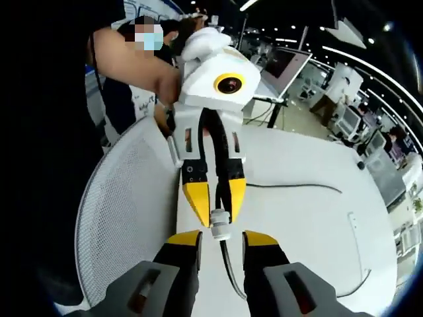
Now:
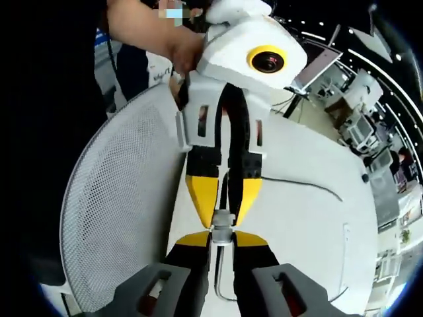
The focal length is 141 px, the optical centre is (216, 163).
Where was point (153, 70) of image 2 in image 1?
[138, 100]
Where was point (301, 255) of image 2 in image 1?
[309, 252]
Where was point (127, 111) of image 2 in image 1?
[122, 143]
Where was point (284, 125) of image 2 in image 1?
[270, 134]
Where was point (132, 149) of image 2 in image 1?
[131, 177]
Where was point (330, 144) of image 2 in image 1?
[319, 142]
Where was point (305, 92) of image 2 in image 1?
[283, 99]
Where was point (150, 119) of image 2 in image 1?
[143, 148]
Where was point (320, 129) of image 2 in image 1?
[308, 130]
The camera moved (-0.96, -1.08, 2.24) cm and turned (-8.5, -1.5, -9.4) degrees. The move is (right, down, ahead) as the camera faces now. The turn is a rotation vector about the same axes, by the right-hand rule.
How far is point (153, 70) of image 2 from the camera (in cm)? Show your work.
Match in image 1: (138, 100)
Lens distortion: too large to triangulate
Depth ≈ 49.4 cm
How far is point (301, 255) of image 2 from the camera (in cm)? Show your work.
Match in image 1: (309, 252)
Lens distortion: too large to triangulate
Depth ≈ 25.1 cm
